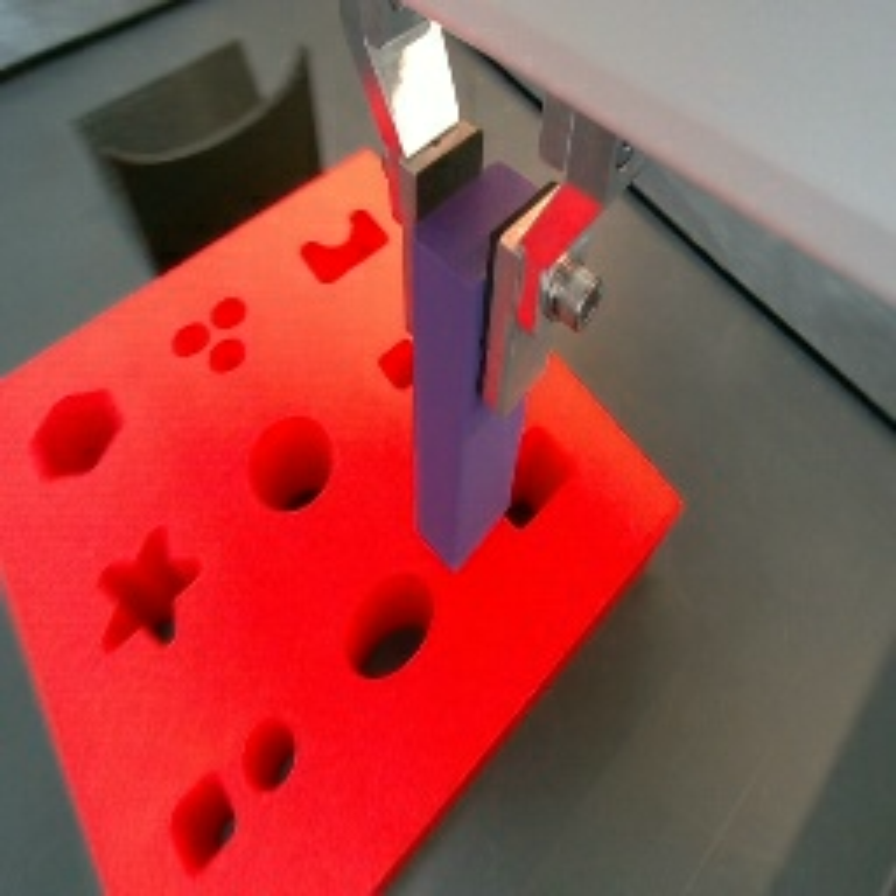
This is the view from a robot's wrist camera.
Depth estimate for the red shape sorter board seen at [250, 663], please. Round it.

20 centimeters

